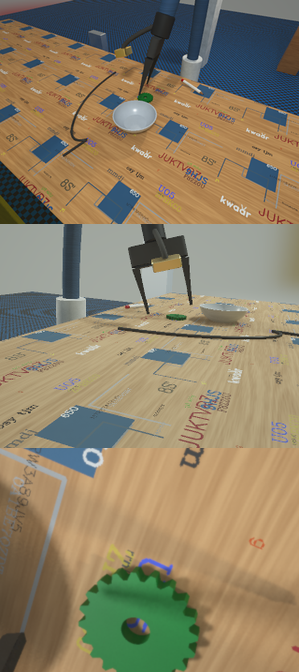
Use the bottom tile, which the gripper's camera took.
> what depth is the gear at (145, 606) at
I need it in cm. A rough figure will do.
About 14 centimeters.
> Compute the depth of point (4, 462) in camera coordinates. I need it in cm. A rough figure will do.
About 14 centimeters.
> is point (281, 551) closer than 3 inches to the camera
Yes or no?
No.
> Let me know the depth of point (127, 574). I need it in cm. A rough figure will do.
About 15 centimeters.
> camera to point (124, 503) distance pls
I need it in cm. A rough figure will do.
About 14 centimeters.
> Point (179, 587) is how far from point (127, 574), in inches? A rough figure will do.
About 1 inch.
